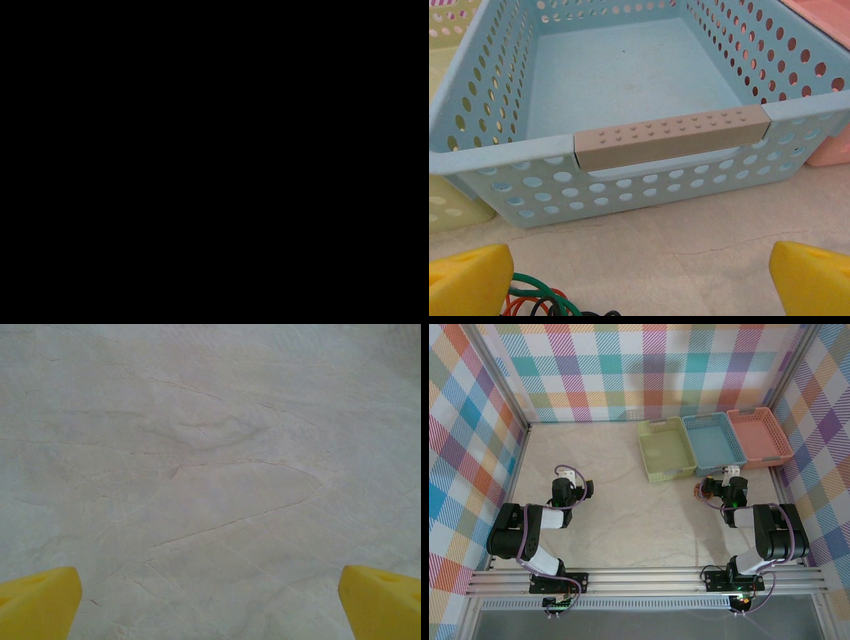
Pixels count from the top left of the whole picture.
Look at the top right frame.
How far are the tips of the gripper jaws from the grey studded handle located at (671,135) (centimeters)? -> About 4.8 centimeters.
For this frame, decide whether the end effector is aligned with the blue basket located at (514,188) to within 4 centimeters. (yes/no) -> no
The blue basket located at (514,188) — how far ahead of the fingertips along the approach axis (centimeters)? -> 3.9 centimeters from the fingertips.
